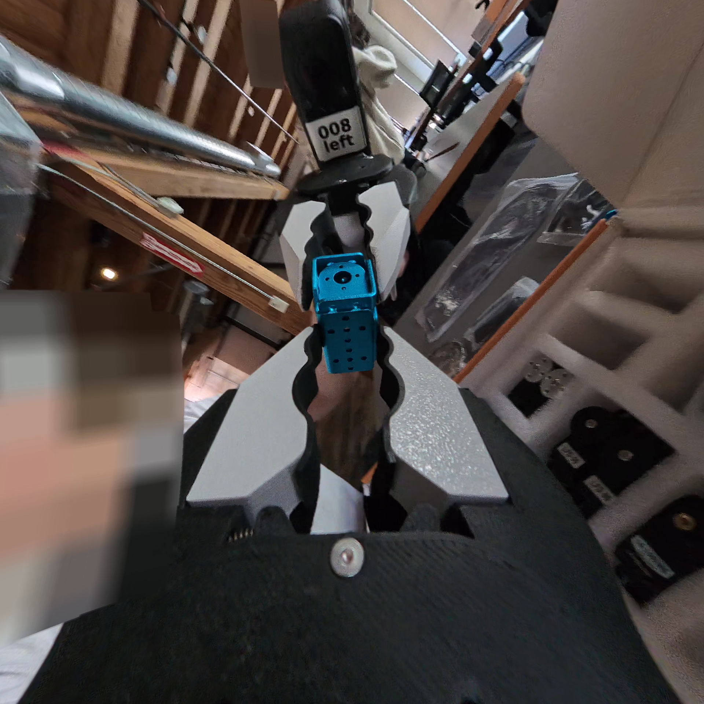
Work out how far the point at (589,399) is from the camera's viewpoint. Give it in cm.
Depth: 16.4 centimetres.
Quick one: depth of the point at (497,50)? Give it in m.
About 2.040 metres.
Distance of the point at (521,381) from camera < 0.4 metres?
Yes.
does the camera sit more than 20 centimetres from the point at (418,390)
No.
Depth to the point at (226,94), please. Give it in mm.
Roughly 4304 millimetres.
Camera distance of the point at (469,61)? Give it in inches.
Roughly 93.7 inches from the viewpoint.
